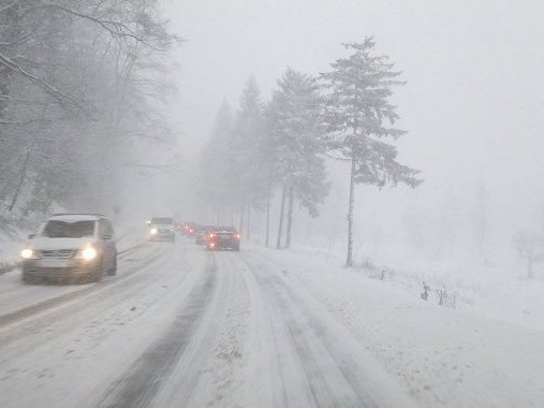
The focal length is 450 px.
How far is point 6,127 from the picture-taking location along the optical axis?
13.3 meters

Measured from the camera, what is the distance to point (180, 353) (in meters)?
5.26

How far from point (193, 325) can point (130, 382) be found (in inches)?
108

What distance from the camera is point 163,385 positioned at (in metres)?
4.12

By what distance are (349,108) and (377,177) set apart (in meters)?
3.96

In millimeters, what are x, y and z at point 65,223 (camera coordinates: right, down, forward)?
(-5706, 552, 11828)

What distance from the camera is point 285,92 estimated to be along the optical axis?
3498cm

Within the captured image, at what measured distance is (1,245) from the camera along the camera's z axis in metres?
14.4

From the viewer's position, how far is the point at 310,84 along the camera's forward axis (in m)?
34.7

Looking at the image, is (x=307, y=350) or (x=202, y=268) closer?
(x=307, y=350)

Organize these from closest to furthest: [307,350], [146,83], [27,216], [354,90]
[307,350] < [27,216] < [354,90] < [146,83]

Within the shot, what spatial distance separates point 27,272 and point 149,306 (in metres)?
4.14

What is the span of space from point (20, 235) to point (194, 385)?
1696 cm

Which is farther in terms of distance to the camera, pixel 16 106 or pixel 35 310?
pixel 16 106

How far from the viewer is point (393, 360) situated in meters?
5.69

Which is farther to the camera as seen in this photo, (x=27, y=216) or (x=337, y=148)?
(x=337, y=148)

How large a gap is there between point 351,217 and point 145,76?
63.4 feet

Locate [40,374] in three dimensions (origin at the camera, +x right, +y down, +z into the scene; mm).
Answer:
(-2220, 1643, 4052)

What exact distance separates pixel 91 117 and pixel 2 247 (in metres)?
6.70

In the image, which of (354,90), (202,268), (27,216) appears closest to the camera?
(202,268)

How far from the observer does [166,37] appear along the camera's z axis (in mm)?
10679

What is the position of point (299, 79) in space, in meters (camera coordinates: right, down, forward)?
(2.00, -9.41, 35.09)

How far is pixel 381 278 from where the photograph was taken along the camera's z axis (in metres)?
18.0
